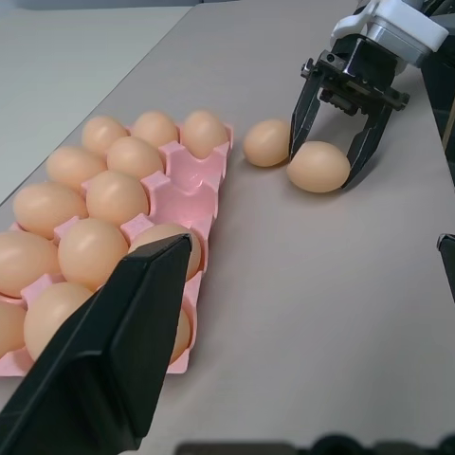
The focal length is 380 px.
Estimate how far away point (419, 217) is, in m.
0.271
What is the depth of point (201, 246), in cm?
22.6
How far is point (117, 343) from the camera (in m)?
0.061
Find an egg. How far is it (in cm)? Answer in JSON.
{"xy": [318, 170], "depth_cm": 27.6}
